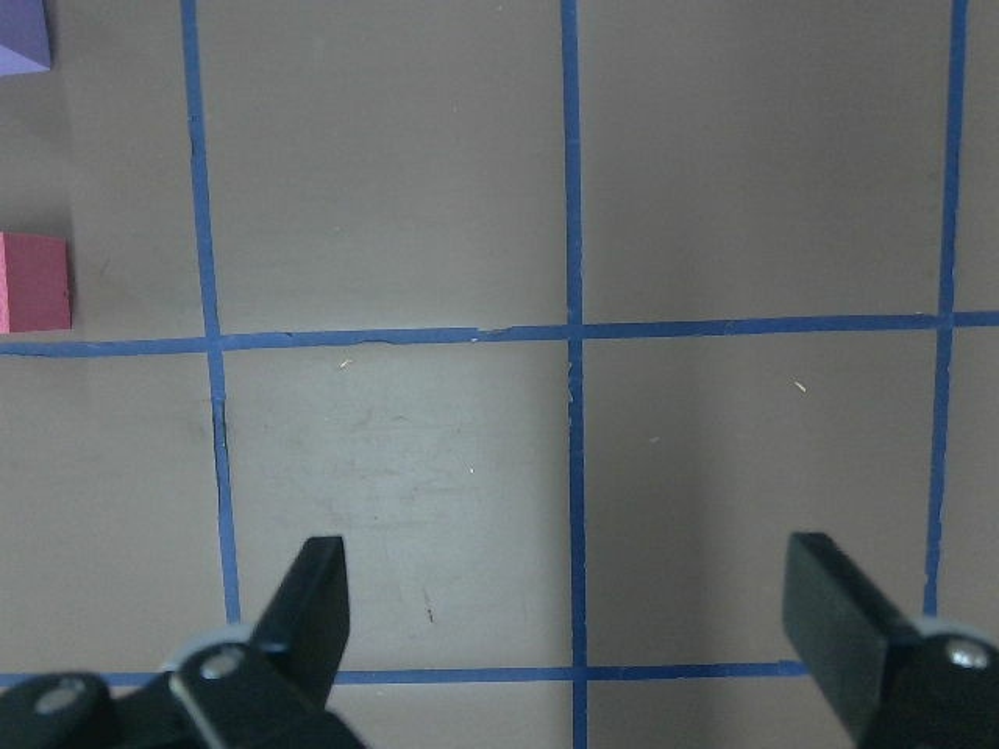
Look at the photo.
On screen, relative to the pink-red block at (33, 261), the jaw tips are lower.
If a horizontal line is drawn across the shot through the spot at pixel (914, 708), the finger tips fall above it.
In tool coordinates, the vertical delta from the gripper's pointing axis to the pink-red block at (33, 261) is 4.5 cm up.
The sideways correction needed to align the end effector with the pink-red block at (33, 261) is 31.6 cm left.
